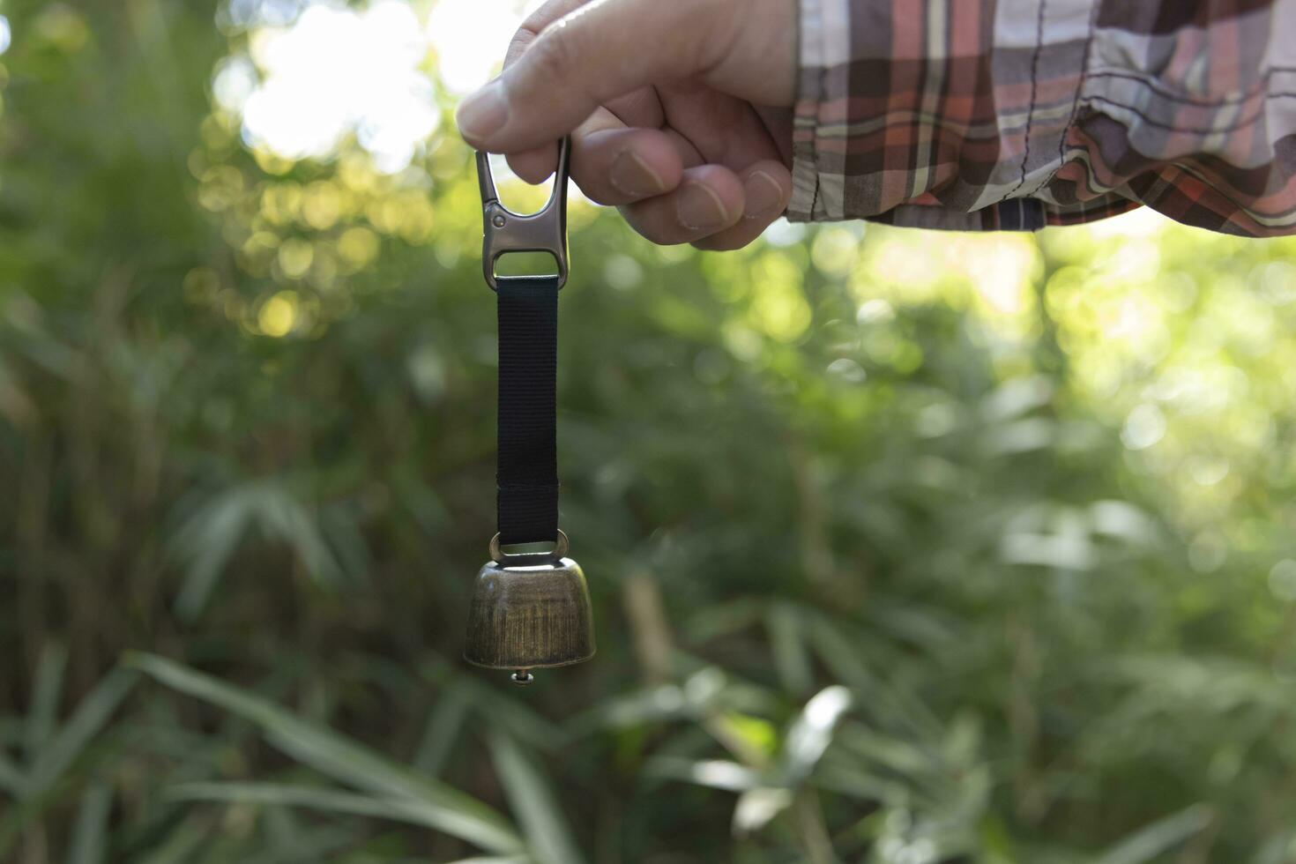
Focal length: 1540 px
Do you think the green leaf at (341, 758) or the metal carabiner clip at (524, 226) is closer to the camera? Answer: The closer one is the metal carabiner clip.
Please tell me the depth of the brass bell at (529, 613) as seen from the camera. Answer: Around 15.6 inches.
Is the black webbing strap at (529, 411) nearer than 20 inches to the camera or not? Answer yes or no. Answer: Yes.
